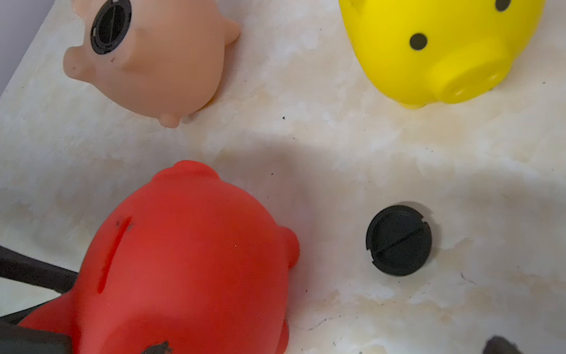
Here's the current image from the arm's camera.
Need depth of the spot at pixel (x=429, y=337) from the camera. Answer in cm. 17.7 cm
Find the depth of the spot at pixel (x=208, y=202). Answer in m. 0.176 m
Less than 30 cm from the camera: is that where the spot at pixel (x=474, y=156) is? yes
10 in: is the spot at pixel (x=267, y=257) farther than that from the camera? no
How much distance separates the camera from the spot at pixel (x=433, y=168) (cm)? 20.3 cm
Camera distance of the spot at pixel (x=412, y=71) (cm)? 16.3 cm
